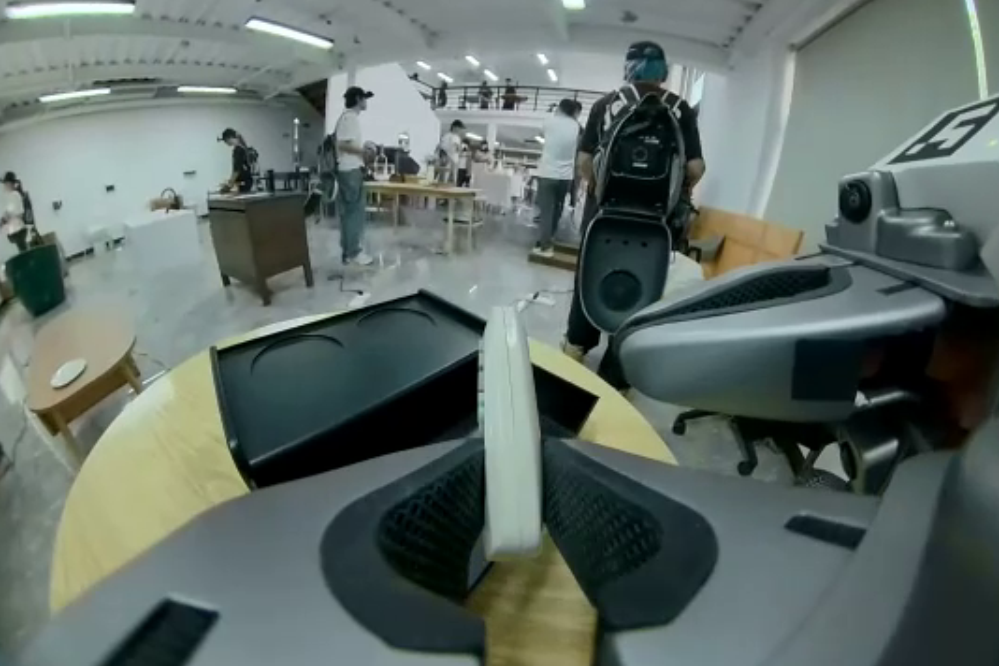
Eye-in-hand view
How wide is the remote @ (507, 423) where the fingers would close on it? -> 0.8 in, roughly.
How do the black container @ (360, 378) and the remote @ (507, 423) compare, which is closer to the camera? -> The remote is nearer the lens.
